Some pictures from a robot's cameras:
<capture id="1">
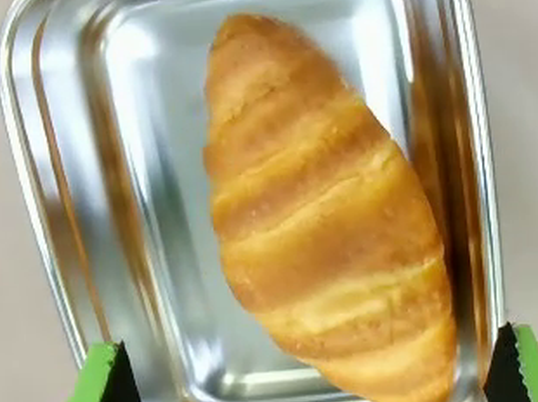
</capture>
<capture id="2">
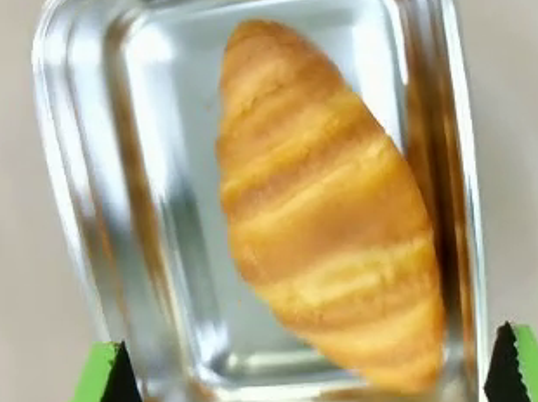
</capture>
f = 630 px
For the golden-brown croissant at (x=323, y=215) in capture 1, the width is 6.2 cm.
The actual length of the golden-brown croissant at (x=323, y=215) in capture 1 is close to 12.2 cm.
